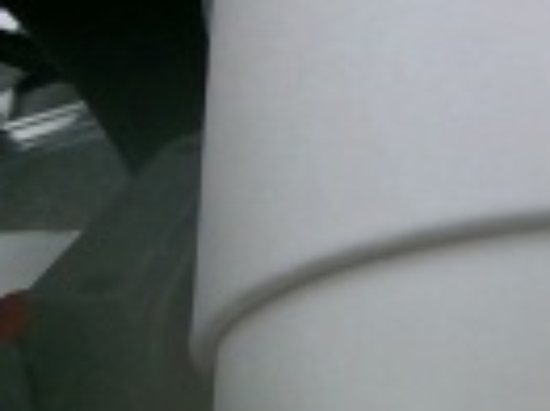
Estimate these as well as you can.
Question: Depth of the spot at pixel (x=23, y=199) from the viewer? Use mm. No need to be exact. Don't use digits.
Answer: One thousand seven hundred thirteen millimetres.

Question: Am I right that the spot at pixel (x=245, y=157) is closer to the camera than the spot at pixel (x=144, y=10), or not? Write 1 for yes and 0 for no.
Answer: 1

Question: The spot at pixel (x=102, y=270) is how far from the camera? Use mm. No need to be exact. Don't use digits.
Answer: Seventy-six millimetres.

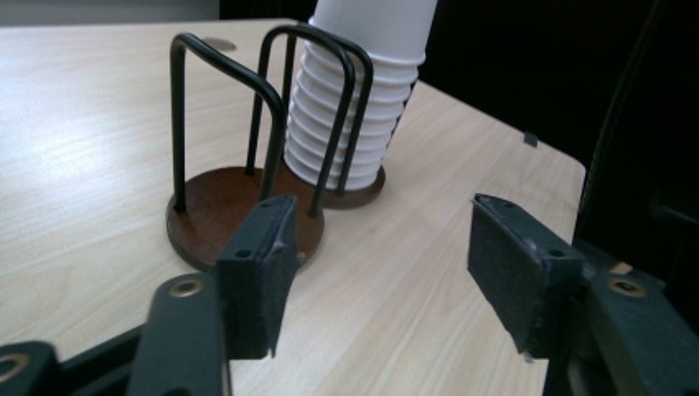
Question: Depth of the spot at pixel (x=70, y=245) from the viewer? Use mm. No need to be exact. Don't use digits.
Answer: Two hundred nine millimetres.

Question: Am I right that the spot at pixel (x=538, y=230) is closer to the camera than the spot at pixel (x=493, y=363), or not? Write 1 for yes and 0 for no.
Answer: 1

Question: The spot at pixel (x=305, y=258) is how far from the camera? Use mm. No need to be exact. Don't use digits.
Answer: Two hundred forty millimetres.

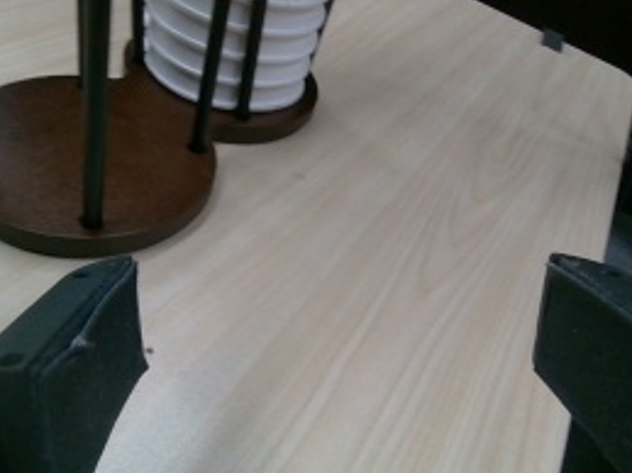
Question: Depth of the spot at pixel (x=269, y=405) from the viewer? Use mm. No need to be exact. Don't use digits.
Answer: One hundred seventy-three millimetres.

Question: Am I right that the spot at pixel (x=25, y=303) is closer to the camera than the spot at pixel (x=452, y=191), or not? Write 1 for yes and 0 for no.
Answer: 1

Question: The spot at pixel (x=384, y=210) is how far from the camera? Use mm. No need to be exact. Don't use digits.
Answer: Two hundred sixty-three millimetres.

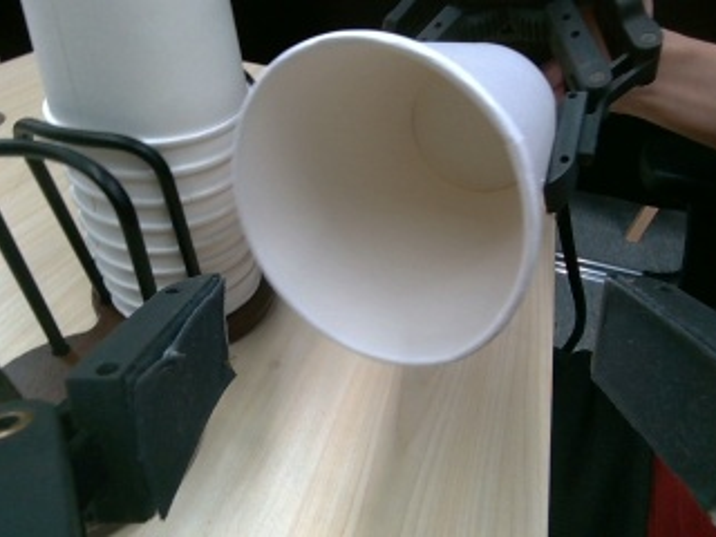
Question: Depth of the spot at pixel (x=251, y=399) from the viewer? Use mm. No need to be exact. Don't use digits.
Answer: Two hundred fifty-three millimetres.

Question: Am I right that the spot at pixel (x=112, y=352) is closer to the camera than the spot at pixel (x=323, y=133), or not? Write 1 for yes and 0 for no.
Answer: 1

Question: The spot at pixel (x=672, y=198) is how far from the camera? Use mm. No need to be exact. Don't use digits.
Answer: Three hundred eighty-five millimetres.

